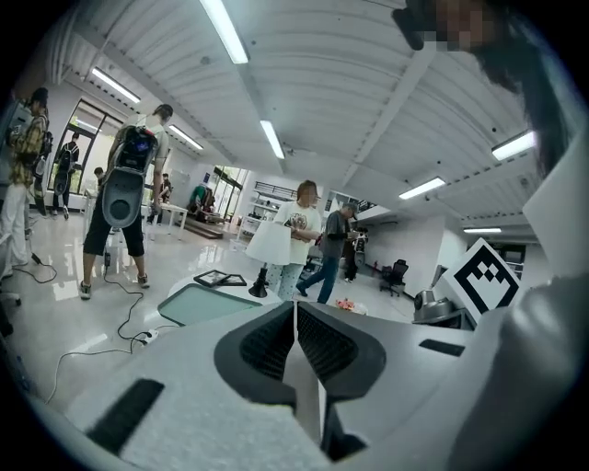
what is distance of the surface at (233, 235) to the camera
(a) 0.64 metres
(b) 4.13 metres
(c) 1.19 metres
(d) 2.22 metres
b
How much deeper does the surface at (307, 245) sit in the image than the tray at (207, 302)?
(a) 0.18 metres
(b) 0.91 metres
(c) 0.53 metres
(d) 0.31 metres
b
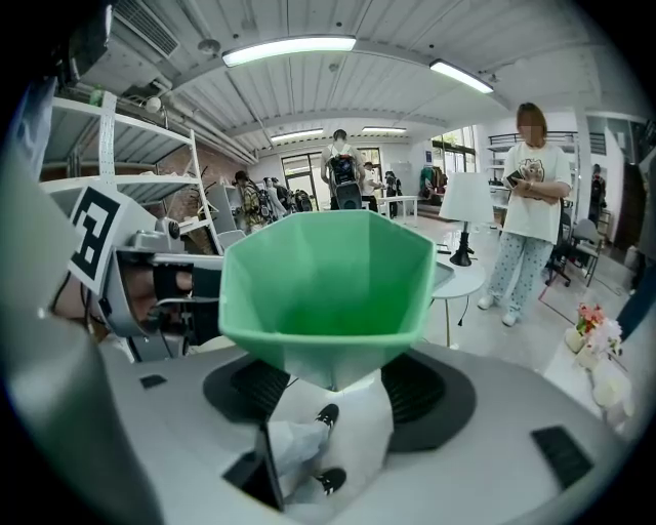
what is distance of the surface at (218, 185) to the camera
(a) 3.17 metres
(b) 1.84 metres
b
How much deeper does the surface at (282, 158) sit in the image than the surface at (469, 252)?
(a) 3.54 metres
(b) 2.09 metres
a
